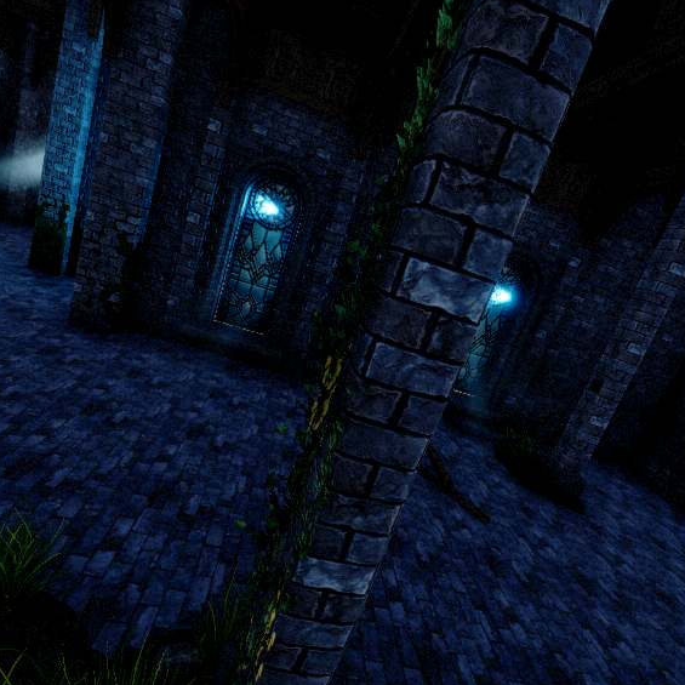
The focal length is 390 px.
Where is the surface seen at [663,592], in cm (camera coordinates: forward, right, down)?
(609, 506, 393)

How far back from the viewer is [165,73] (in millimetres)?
7411

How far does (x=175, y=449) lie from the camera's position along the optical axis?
5536 mm

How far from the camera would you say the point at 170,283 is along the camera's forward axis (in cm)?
895

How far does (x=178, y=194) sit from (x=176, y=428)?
5.26 m

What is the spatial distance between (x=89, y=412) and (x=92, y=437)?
0.64m

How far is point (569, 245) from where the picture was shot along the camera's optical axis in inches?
377

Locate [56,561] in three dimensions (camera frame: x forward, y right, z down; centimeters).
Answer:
(350, -255, 196)

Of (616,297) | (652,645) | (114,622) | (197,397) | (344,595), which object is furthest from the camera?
(616,297)

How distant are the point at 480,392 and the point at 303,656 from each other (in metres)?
9.52

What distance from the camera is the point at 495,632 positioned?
4.32 metres

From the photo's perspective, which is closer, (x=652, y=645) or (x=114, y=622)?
(x=114, y=622)

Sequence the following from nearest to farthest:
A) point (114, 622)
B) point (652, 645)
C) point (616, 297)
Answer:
point (114, 622), point (652, 645), point (616, 297)

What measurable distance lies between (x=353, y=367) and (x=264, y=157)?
25.2 ft

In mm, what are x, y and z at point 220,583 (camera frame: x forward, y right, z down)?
(3808, -1190, 2350)

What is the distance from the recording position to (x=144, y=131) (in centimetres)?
764

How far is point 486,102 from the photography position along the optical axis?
150cm

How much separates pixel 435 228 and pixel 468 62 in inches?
25.1

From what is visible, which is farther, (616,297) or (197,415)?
(616,297)

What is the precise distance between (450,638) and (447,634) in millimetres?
40

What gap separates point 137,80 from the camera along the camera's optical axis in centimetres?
740

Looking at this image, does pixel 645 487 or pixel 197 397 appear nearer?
pixel 197 397

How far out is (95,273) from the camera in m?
8.27
